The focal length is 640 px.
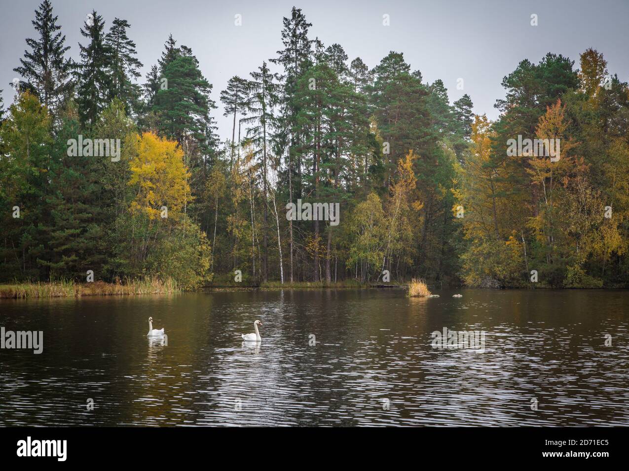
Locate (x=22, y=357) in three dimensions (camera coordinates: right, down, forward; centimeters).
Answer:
(-1051, 439, 2313)

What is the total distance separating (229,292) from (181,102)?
88.1ft

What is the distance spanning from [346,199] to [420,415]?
62.4m

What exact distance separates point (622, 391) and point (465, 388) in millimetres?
4144

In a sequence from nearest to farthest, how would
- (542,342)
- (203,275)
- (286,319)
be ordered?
1. (542,342)
2. (286,319)
3. (203,275)

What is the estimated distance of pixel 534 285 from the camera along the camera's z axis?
7032 centimetres

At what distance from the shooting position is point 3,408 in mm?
15456

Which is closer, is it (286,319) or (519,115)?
(286,319)

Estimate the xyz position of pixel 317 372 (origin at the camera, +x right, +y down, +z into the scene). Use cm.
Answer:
(11, 435, 2047)

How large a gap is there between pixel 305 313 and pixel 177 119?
4570 centimetres

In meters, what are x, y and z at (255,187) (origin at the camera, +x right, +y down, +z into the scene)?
(-6.93, -5.63, 75.29)

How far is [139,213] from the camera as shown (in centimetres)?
6230

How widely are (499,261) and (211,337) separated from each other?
51.4m

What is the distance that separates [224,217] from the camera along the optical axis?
7947 centimetres

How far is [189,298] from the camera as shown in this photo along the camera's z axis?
54.4 m

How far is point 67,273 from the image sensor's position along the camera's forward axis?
188 ft

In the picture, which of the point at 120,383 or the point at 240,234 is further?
the point at 240,234

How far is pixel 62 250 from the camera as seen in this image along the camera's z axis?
5706 centimetres

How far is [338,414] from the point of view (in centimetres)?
1520

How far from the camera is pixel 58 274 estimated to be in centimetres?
5681

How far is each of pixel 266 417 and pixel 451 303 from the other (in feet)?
119
